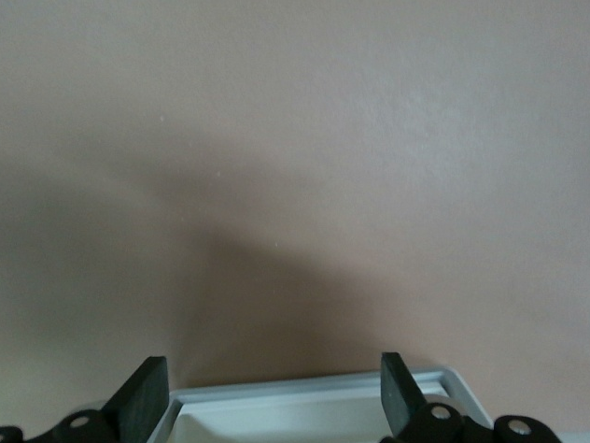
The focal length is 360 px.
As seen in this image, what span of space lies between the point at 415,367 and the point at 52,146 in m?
0.384

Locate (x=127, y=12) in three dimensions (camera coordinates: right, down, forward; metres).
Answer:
(-0.128, -0.160, 0.278)

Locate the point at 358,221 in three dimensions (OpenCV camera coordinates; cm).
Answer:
(5.6, 0.0, 31.4)

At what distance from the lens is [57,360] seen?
35.7cm

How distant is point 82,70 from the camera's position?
289 mm

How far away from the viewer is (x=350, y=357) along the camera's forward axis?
1.138 feet

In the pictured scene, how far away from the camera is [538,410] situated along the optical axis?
0.355 meters

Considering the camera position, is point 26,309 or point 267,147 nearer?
point 267,147

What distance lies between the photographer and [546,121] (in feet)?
0.948

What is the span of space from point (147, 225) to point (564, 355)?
0.409 metres

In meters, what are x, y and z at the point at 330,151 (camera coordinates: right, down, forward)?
(0.029, -0.057, 0.300)

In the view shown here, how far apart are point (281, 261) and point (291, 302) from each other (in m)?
0.041

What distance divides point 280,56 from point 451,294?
25.3cm

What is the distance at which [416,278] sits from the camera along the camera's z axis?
1.065ft

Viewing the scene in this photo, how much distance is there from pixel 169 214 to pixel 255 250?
0.081 meters

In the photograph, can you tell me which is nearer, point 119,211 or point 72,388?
point 119,211

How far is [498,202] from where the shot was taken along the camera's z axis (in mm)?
306

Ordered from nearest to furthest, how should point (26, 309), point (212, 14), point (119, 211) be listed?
point (212, 14) < point (119, 211) < point (26, 309)

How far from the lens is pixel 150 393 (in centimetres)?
13.3

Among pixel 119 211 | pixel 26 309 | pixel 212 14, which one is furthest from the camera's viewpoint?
pixel 26 309

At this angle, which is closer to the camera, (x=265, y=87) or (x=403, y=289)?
(x=265, y=87)

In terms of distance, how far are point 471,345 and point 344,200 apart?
188 millimetres

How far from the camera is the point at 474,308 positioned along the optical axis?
33.0 centimetres
